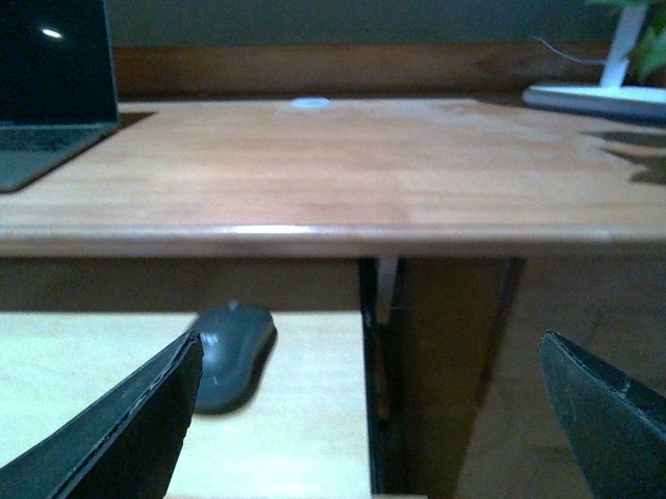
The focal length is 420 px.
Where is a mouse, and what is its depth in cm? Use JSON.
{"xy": [231, 355], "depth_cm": 26.3}
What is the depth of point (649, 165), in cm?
39.2
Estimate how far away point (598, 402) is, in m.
0.08
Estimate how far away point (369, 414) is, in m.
0.26
